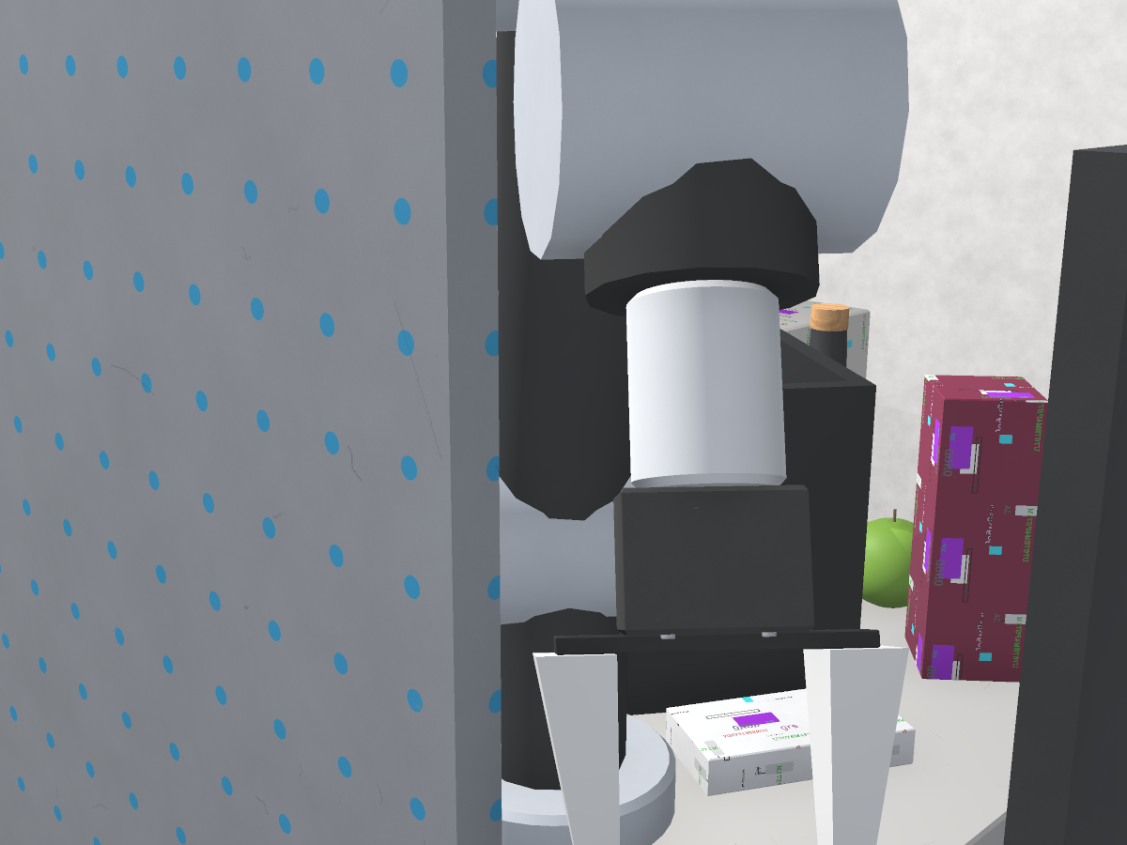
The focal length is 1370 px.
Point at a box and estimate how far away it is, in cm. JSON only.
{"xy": [974, 526], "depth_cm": 93.6}
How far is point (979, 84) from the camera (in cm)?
331.2
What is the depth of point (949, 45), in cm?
332.5
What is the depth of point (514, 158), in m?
0.609
